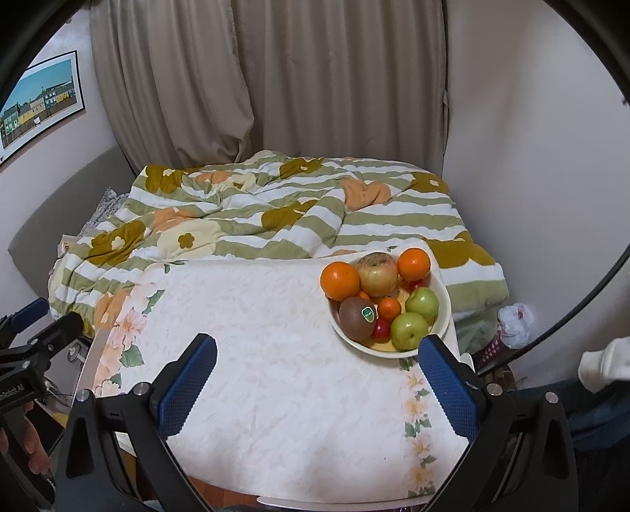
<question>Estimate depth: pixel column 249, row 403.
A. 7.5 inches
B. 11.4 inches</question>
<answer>B.</answer>
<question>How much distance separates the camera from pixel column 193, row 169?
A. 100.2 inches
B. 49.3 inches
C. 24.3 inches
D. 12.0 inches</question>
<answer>B.</answer>
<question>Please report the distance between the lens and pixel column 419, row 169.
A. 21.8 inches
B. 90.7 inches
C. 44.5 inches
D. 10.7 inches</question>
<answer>C.</answer>
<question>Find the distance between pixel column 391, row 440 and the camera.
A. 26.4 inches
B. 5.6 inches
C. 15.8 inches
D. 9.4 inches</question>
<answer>D.</answer>
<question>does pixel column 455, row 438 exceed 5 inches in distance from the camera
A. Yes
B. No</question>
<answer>A.</answer>
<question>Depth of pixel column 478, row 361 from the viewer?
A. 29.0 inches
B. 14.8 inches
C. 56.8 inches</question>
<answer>A.</answer>
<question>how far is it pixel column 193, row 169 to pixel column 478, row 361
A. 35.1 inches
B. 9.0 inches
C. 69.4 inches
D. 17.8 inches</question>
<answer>C.</answer>
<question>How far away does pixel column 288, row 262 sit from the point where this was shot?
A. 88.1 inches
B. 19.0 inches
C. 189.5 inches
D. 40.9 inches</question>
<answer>B.</answer>
